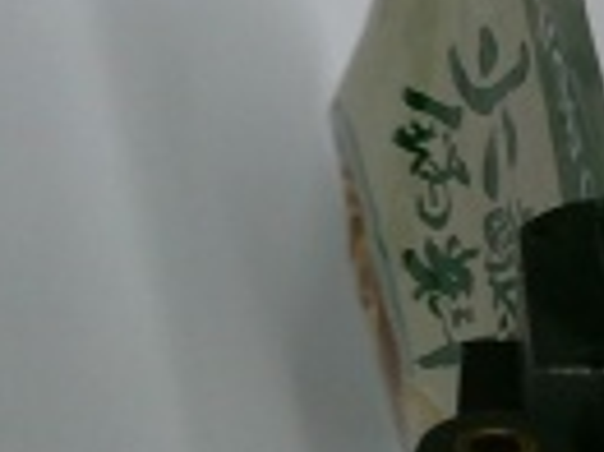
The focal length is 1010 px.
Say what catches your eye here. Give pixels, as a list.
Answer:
- pale sachet (467, 182)

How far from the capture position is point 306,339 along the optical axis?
27.3 cm

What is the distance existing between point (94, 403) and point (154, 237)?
0.044 metres

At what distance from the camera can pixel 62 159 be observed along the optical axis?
0.278 meters

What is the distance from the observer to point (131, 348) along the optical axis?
0.271 meters

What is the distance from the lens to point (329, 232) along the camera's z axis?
277mm

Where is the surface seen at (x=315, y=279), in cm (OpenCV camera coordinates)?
(0.5, 1.4, 27.5)

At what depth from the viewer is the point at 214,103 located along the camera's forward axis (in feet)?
0.922

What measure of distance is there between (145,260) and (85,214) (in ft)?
0.063

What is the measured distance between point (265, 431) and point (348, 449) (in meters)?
0.022

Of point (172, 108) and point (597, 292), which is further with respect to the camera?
point (172, 108)

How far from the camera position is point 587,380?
79 millimetres

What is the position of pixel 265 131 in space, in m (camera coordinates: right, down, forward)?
(-0.009, -0.026, 0.280)

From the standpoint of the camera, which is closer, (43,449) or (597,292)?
(597,292)

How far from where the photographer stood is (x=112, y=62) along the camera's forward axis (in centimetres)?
28.2

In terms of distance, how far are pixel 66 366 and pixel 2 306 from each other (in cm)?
2.2

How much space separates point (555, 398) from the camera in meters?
0.080
